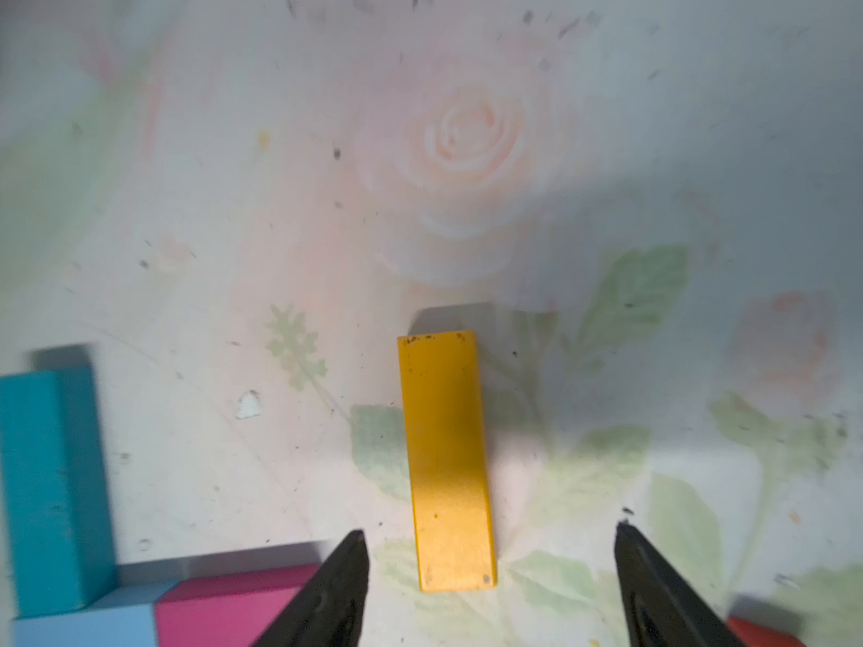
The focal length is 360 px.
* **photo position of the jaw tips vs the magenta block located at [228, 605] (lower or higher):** Higher.
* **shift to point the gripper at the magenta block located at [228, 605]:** Left 4.0 in; down 2.5 in.
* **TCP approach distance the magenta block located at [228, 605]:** 0.7 in.
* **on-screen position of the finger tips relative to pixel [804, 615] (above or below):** Above.
